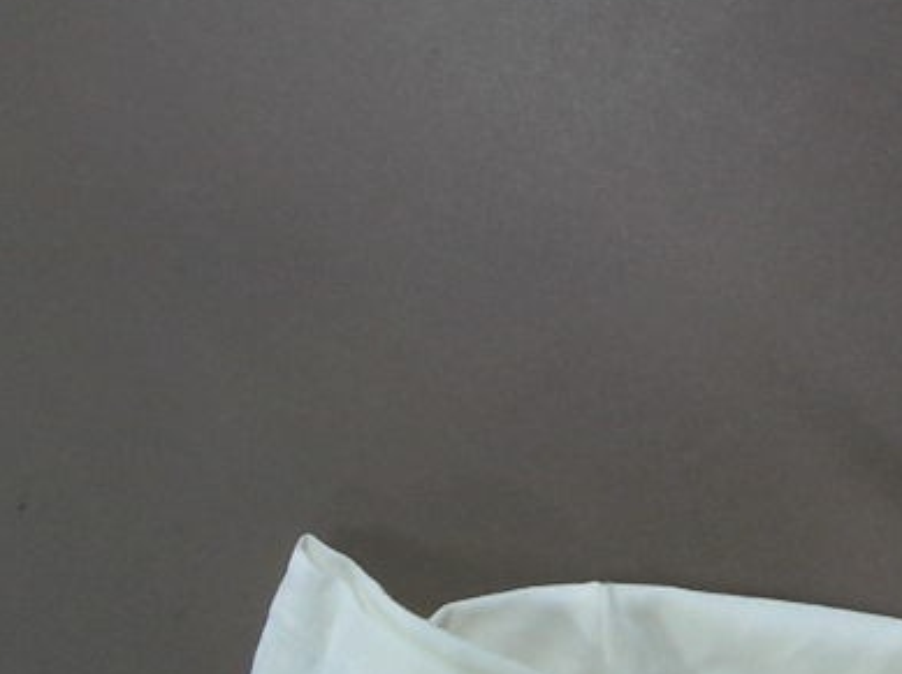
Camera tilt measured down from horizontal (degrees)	73
